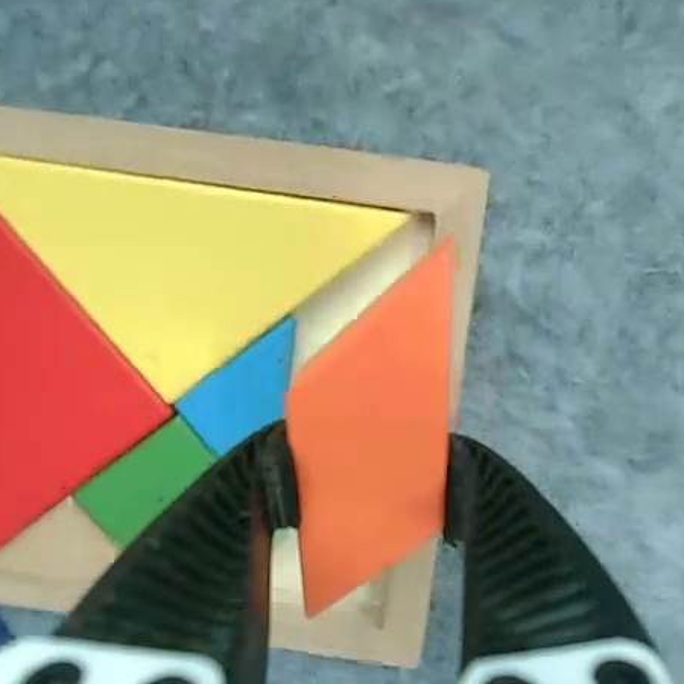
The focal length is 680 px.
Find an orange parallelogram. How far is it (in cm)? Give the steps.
Pixel: (370, 418)
Endpoints: (286, 424), (448, 427)
Size in pixels = √((448 - 286)² + (427 - 424)²) = 162 px
Actual size ≈ 2.8 cm
Depth = focal length · actual size / size in pixels = 680 · 2.8 / 162 = 11.8 cm
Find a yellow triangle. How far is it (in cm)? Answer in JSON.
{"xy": [186, 259], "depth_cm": 14.6}
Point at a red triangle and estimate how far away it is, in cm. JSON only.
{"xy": [25, 367], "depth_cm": 15.5}
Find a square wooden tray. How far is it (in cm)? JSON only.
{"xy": [465, 199], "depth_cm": 13.9}
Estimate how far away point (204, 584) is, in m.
0.09
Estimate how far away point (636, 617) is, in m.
0.08
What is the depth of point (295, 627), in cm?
17.2
